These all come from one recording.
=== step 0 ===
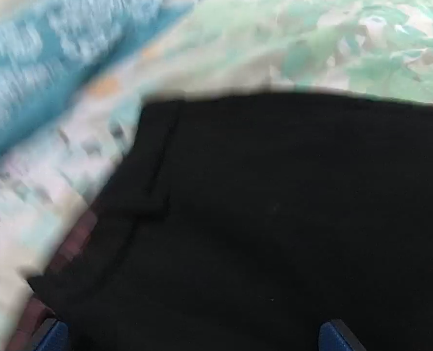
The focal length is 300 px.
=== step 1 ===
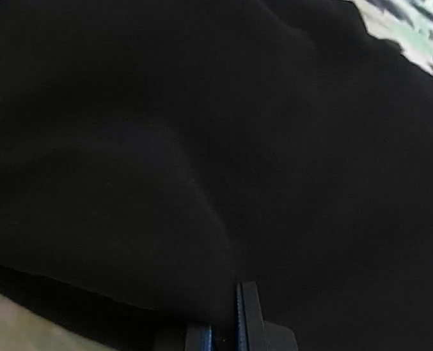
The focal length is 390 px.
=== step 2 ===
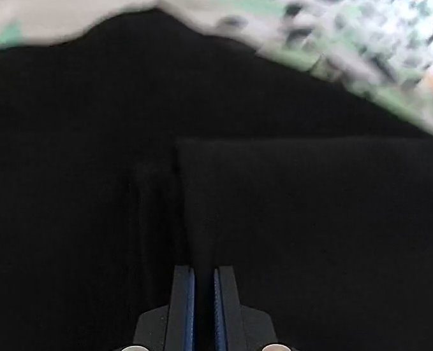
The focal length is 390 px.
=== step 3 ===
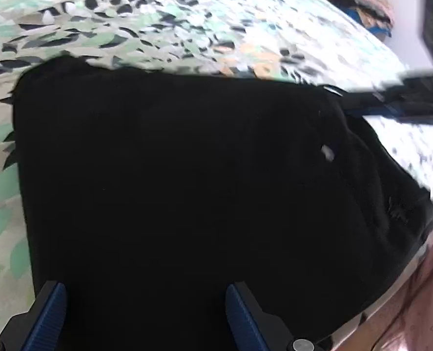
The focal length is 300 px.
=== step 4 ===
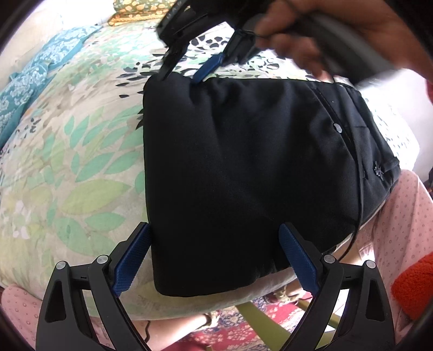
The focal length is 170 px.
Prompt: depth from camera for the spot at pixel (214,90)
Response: About 17.8 cm

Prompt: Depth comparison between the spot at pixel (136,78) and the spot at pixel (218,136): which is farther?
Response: The spot at pixel (136,78)

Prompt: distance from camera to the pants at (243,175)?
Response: About 13.2 cm

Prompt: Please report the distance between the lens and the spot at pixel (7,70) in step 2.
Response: About 18.2 cm

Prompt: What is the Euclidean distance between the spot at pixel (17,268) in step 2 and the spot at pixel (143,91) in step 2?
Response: About 11.0 cm

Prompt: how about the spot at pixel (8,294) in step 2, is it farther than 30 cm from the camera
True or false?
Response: False

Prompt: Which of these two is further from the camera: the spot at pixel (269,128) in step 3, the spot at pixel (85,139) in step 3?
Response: The spot at pixel (269,128) in step 3

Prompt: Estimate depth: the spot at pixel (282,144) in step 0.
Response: About 16.8 cm

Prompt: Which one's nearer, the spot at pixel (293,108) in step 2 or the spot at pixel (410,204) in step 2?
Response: The spot at pixel (410,204) in step 2

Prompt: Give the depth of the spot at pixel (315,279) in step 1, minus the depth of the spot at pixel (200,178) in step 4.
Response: 3.4 cm

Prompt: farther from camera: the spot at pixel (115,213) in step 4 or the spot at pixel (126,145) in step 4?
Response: The spot at pixel (126,145) in step 4

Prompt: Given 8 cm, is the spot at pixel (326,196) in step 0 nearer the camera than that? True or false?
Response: False

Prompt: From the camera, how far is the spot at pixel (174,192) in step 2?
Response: About 17.3 cm

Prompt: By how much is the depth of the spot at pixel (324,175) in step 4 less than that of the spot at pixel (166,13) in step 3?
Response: 31.6 cm

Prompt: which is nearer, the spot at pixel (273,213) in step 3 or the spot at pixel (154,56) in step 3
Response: The spot at pixel (273,213) in step 3

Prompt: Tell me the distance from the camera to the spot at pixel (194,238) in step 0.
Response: About 13.4 cm

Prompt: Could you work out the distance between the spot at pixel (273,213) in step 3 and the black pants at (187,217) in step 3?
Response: About 5.1 cm

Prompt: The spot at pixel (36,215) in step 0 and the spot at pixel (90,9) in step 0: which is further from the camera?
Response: The spot at pixel (90,9) in step 0

